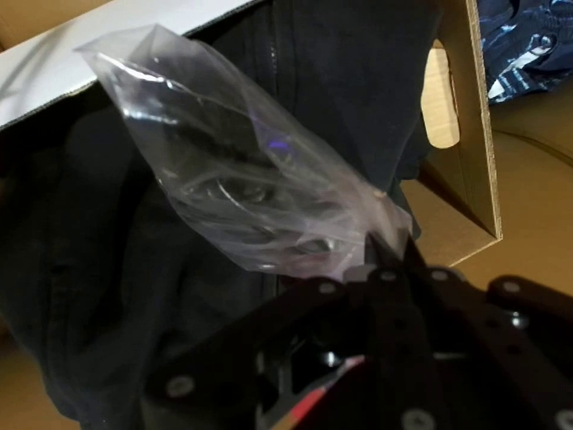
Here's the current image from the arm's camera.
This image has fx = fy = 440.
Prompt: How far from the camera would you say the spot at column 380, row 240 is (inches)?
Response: approximately 6.0 in

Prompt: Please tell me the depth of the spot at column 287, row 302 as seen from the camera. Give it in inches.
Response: approximately 4.5 in

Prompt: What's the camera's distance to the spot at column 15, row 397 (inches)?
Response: approximately 21.1 in

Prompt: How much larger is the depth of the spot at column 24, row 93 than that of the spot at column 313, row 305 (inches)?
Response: approximately 7.7 in

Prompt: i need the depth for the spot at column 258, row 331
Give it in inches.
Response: approximately 4.0 in

